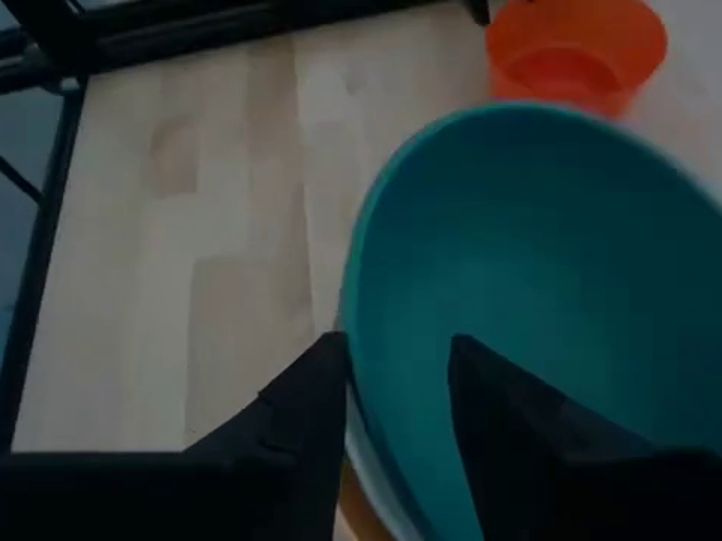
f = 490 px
Is the spot at 229,188 out past 9 inches from the camera?
Yes
Is the spot at 218,371 out past 26 inches from the camera?
No
Is the spot at 53,394 out past 20 inches from the camera?
No
Is the spot at 479,286 out past 16 inches from the camera?
No
